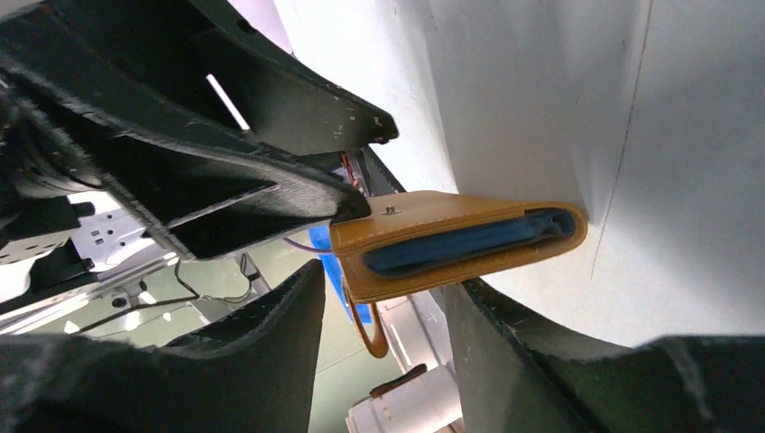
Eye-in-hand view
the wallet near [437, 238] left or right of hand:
right
